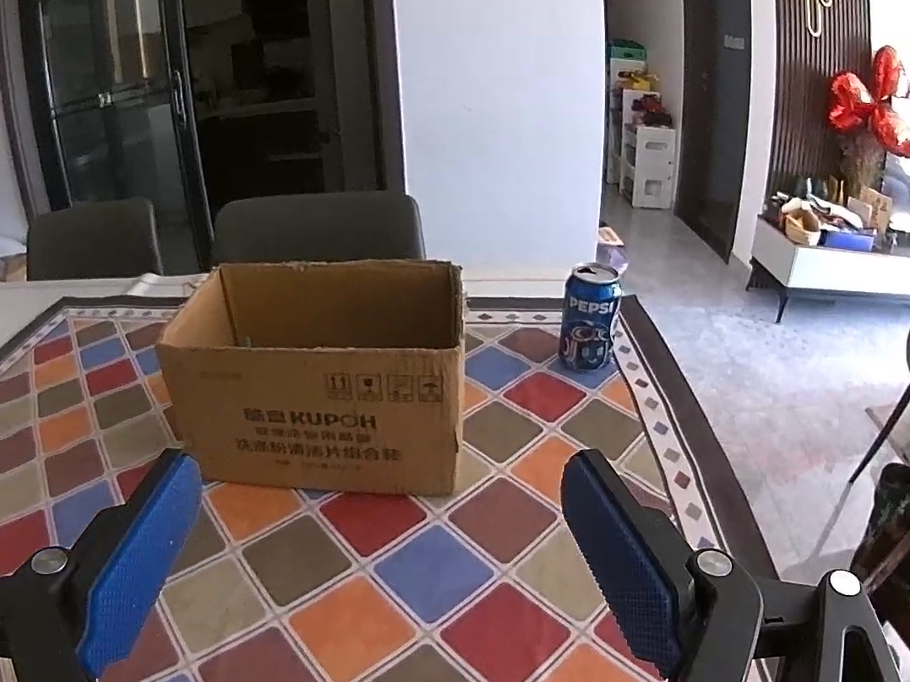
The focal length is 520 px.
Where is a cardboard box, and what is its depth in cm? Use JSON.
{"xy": [305, 375], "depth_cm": 36.2}
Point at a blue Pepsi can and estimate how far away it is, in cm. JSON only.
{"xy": [591, 287], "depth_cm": 50.8}
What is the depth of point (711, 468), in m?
0.393
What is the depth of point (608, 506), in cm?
9.0
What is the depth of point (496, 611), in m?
0.312
